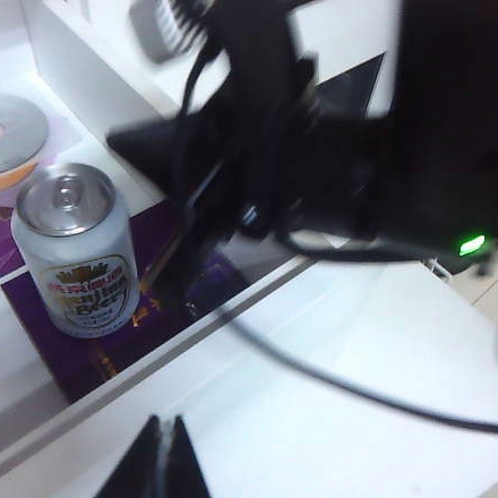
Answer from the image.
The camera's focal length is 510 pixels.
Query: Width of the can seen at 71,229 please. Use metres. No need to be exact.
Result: ~0.06 metres
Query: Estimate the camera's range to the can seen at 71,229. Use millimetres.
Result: ~285 millimetres
